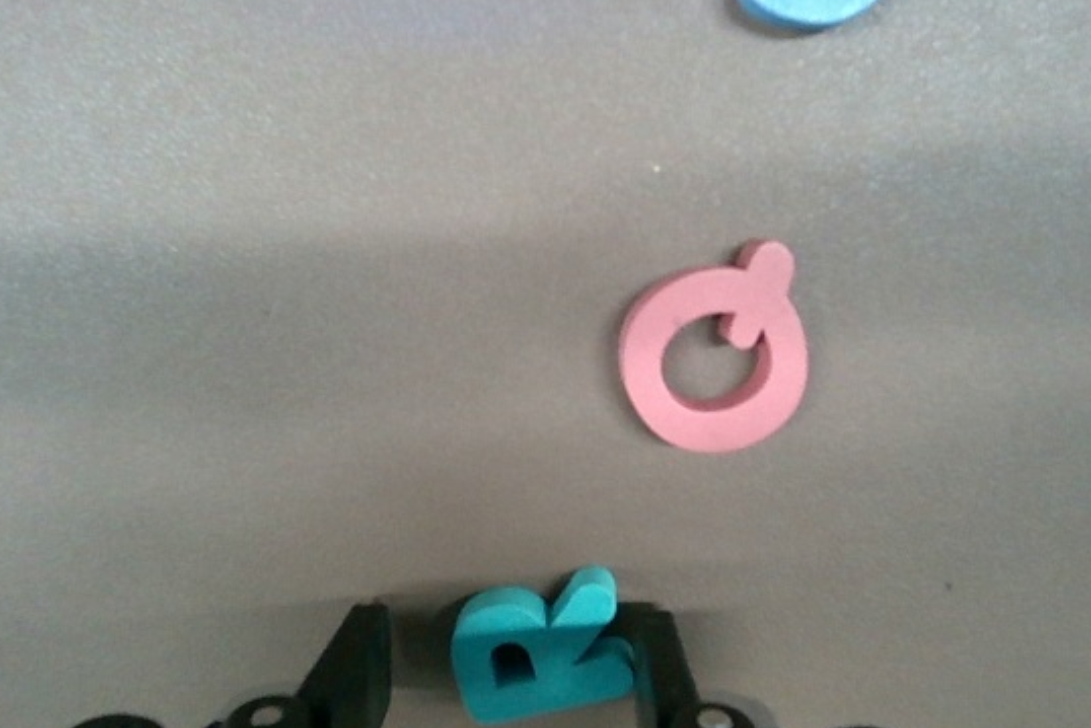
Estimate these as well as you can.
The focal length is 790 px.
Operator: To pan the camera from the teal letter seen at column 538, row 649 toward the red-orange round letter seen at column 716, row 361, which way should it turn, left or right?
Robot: right
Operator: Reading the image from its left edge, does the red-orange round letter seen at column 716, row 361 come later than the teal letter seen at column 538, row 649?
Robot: yes
